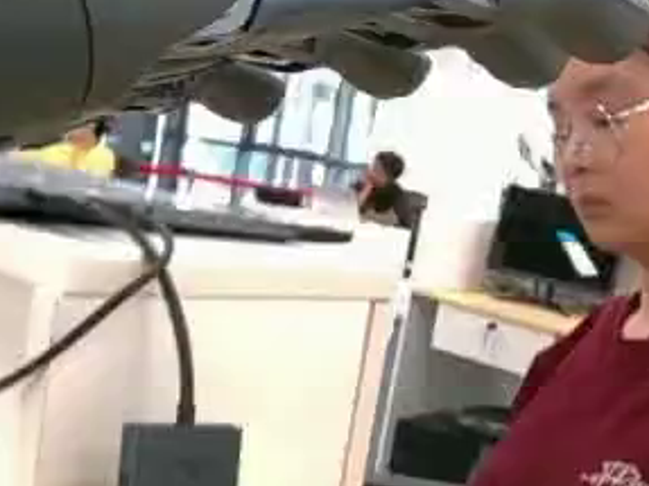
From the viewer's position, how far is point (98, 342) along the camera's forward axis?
1.325 ft

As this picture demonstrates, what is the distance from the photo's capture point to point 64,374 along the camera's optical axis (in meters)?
0.396

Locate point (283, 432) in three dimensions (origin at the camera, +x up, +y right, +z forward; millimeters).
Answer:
(-95, -20, 482)

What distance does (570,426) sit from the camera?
0.745 metres

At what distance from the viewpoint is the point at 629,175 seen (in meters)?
0.701

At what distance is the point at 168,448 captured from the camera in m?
0.382

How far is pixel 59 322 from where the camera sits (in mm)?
392

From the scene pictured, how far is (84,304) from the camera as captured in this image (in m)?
0.397

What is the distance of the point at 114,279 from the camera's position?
40.0 centimetres

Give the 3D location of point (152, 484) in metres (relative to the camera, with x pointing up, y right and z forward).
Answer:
(-0.094, -0.066, 0.376)

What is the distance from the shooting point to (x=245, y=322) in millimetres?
452

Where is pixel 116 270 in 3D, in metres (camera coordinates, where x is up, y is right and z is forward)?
(-0.012, -0.083, 0.398)
